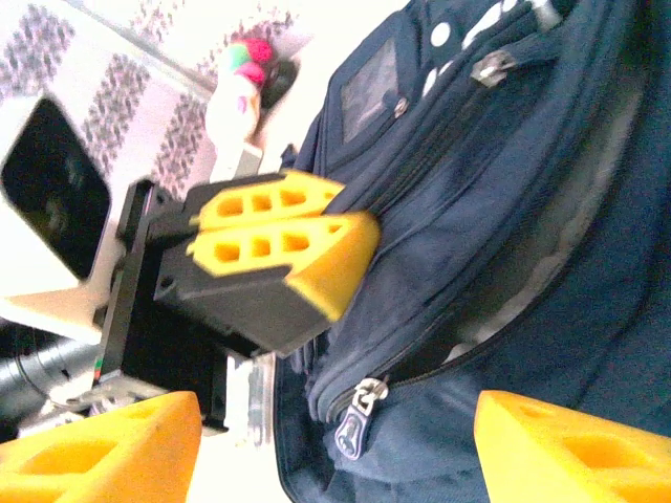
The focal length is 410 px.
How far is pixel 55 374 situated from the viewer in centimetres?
16.9

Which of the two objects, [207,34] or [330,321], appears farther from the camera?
[207,34]

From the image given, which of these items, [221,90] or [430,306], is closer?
[430,306]

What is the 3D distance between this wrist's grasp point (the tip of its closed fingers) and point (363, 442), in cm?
8.6

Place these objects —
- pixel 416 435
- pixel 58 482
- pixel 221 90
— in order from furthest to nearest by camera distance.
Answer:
pixel 221 90 > pixel 416 435 > pixel 58 482

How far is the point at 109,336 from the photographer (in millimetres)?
134

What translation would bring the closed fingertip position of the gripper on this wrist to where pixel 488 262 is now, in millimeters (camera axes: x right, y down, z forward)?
(43, -33, 26)

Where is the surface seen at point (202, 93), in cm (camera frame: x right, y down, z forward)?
(-27.8, -33.9, 85.7)

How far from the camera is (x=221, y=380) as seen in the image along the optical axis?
0.548 feet

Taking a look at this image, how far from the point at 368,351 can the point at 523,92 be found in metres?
0.101

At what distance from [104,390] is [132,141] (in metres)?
0.765

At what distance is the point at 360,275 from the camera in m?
0.151

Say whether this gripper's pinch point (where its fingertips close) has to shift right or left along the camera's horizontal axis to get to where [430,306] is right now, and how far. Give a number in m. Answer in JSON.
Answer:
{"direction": "right", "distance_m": 0.029}

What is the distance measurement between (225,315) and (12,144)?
7.6cm

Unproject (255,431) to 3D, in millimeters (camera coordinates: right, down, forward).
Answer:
(-81, 177, 414)

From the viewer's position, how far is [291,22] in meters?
0.666

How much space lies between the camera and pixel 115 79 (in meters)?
0.768

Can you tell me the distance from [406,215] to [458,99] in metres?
0.040

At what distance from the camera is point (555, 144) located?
0.384ft

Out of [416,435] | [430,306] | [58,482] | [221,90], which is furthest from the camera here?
[221,90]

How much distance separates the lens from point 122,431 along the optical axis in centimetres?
7.1

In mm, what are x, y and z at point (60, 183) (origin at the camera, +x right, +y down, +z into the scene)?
(-80, -21, 119)

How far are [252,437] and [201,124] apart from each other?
681 millimetres

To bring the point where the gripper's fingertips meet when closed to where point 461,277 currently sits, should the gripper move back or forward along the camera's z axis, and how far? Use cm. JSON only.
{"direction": "forward", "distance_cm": 2.9}

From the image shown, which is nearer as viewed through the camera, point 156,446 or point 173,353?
point 156,446

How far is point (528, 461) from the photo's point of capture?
0.070 m

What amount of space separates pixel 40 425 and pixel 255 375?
0.264 metres
